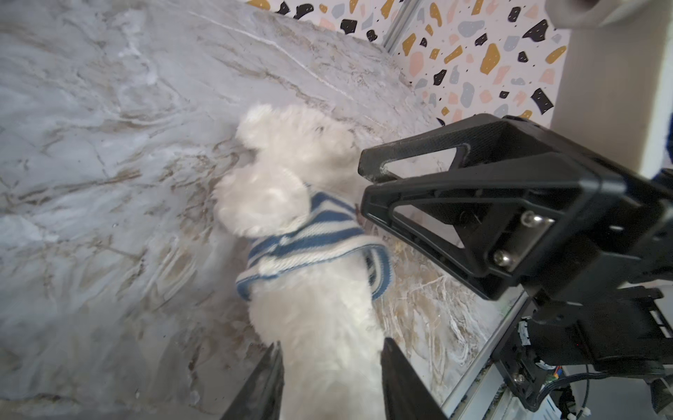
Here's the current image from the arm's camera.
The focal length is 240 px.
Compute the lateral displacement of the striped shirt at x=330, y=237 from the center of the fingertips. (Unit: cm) 0.1 to the right
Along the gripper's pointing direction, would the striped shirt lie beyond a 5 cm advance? yep
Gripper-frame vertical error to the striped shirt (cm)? 0.8 up
